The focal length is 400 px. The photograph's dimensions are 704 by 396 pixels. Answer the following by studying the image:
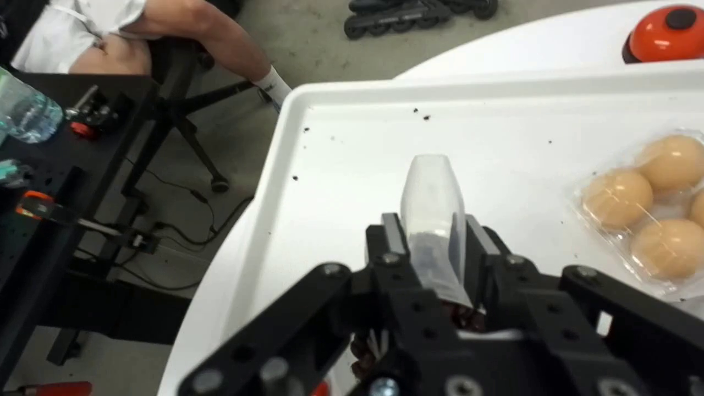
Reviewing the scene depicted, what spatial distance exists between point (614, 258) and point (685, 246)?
61 millimetres

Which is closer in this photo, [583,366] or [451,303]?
[583,366]

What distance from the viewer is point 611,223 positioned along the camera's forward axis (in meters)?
0.327

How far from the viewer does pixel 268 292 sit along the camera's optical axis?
1.432 feet

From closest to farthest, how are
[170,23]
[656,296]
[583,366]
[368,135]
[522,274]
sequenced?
[583,366] → [522,274] → [656,296] → [368,135] → [170,23]

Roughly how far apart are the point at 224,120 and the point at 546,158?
151.2 centimetres

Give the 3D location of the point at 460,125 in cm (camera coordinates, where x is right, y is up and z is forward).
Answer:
(11.8, 7.9, 43.6)

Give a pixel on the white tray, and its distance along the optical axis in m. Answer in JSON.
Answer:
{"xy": [341, 165], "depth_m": 0.468}

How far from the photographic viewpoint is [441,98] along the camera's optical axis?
0.448 meters

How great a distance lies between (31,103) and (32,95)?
0.045 ft

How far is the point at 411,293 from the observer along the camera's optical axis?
0.341 ft

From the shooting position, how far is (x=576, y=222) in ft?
1.167

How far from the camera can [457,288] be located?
144 millimetres

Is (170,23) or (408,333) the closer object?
(408,333)

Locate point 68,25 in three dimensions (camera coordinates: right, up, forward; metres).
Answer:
(-0.738, 0.453, 1.052)

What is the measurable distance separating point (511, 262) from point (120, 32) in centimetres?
127.2

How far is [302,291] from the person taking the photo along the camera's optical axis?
0.111 metres

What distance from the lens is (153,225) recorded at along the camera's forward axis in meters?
1.605
